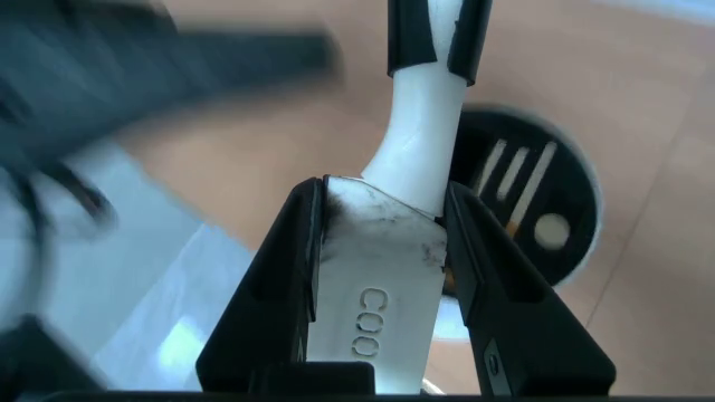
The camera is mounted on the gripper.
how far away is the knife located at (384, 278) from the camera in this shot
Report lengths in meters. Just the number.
0.120
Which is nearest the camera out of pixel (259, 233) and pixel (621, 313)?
pixel (621, 313)
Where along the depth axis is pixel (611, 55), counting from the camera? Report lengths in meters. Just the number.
0.506
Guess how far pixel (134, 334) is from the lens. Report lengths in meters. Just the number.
1.348
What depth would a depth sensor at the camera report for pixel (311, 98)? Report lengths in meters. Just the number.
0.581
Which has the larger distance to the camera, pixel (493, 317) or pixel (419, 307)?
pixel (419, 307)
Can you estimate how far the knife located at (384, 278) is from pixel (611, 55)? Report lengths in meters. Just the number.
0.570
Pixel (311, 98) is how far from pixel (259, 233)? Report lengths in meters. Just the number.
0.233
